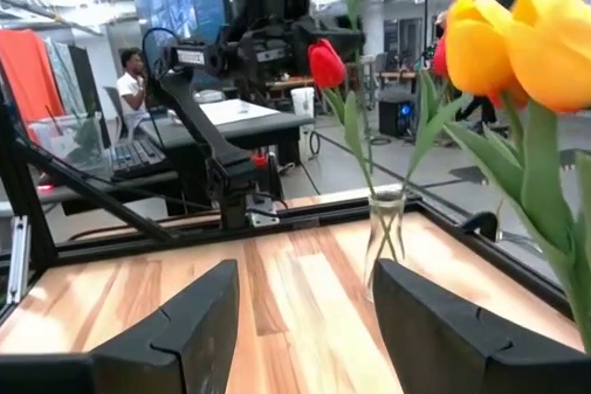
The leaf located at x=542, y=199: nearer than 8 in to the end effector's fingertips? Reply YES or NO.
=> YES
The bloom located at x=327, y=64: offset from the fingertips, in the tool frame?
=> 1.8 in right, 2.4 in up, 12.9 in forward
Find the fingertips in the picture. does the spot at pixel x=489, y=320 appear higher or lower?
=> lower
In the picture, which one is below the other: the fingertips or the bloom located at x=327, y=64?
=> the fingertips
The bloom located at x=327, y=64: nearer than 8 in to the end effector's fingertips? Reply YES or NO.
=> NO
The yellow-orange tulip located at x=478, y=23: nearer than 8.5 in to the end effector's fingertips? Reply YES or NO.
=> YES
